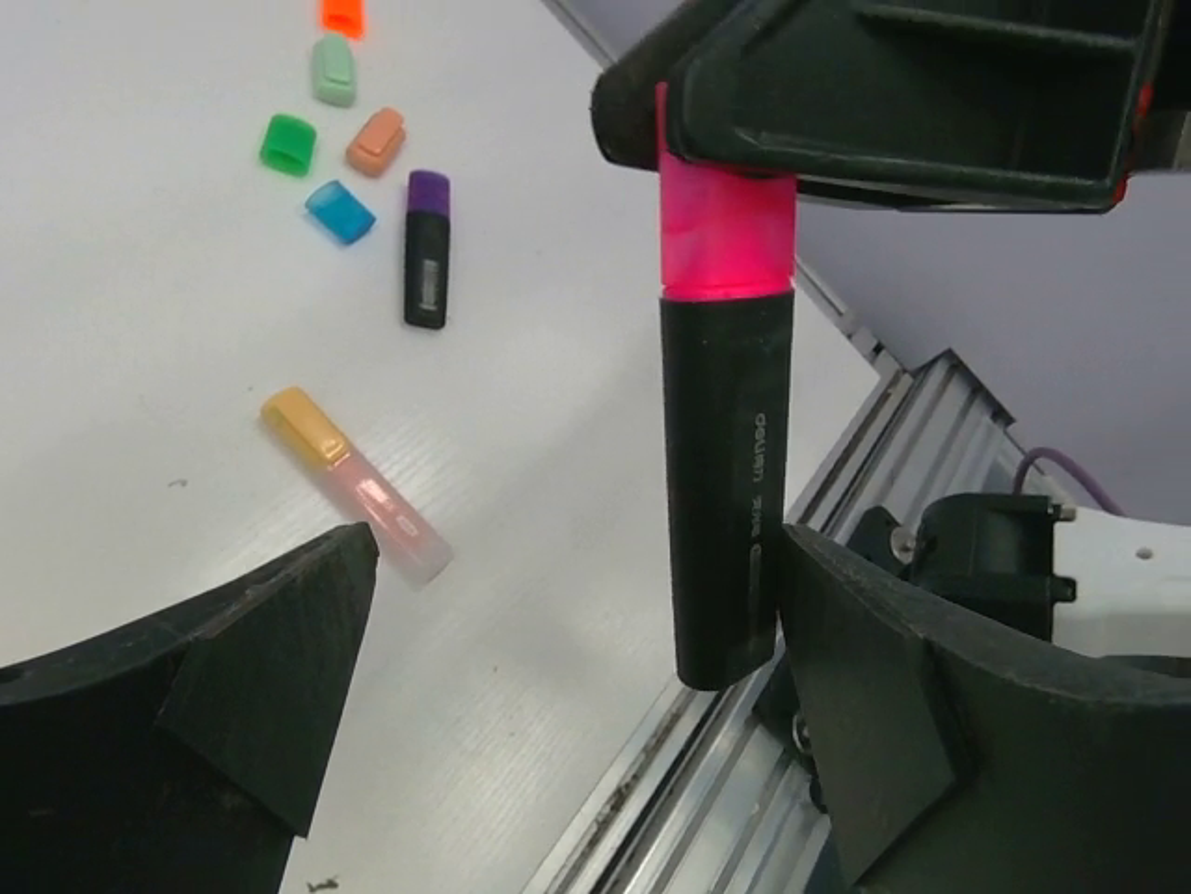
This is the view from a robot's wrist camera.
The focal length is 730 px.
Query: I'm curious how long the orange-capped pastel pink pen near (354, 481) is. No need to be exact. Tell me briefly.
Result: Around 12cm long.
Query: Which one is more distant from the lens: the orange-capped pastel pink pen near (354, 481) or the purple-capped black pen near (428, 248)? Tell me briefly.
Result: The purple-capped black pen lies farther out.
Query: Is the orange-capped pastel pink pen near (354, 481) small enough across to fit a 5cm opening?
Result: Yes
Query: At what distance from the camera does the cap appear? No need to be exact. Tell me briefly.
Result: I'd say 12cm.
